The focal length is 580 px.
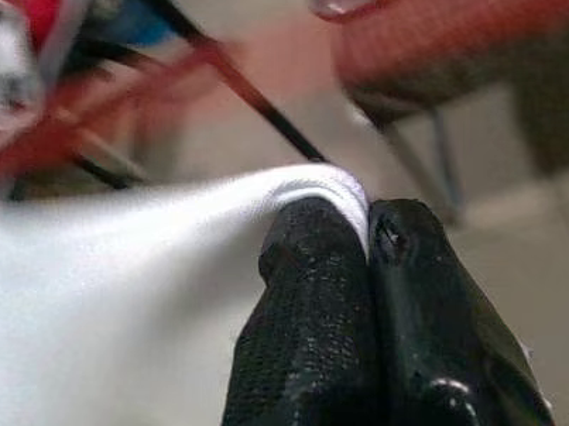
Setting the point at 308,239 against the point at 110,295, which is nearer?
the point at 308,239

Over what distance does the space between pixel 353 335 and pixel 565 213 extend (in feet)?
3.28

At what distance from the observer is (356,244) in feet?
0.25

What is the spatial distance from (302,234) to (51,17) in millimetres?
573

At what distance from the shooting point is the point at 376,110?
817 mm

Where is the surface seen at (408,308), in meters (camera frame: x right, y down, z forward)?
(0.014, 0.011, 0.064)

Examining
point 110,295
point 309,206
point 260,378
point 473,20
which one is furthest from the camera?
point 473,20

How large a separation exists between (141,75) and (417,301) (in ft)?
2.86

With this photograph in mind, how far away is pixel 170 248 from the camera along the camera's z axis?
104 millimetres

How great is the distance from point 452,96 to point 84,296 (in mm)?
745

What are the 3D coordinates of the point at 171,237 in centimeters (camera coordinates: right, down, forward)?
(-2.0, 0.4, 10.3)

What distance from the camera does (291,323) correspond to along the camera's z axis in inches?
2.53

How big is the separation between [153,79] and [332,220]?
0.84m

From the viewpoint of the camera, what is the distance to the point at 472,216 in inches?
41.54

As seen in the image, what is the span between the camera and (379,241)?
7.6 cm

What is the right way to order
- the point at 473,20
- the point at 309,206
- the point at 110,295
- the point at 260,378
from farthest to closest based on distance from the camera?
the point at 473,20 → the point at 110,295 → the point at 309,206 → the point at 260,378

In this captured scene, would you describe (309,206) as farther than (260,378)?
Yes

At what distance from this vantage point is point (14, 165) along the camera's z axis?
46.7 cm

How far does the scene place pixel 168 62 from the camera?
0.87 m

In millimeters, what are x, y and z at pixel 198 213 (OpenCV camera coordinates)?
(-15, 0, 100)

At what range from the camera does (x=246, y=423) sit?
5.9cm
